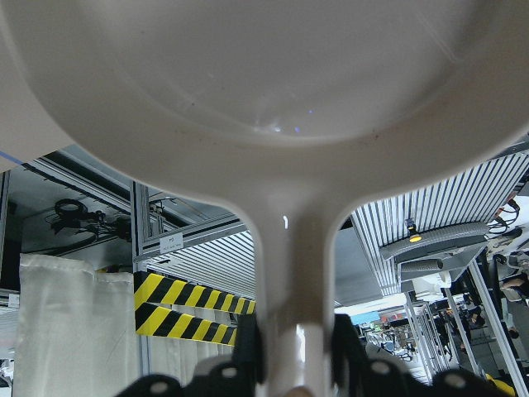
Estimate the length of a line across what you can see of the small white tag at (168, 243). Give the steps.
Actual size ≈ 7.6 cm
Edges: (159, 246), (182, 240)
Size in pixels = √((182 − 159)² + (246 − 240)²) = 24 px
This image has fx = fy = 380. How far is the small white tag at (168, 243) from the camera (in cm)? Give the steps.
Distance from the camera = focal length × actual size / size in pixels = 380 × 7.6 / 24 = 120.3 cm
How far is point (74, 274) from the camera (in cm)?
174.4
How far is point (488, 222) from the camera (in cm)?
154.4
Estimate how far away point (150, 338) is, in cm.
119.9
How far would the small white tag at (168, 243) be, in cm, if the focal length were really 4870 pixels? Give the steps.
Distance from the camera = focal length × actual size / size in pixels = 4870 × 7.6 / 24 = 1542.2 cm
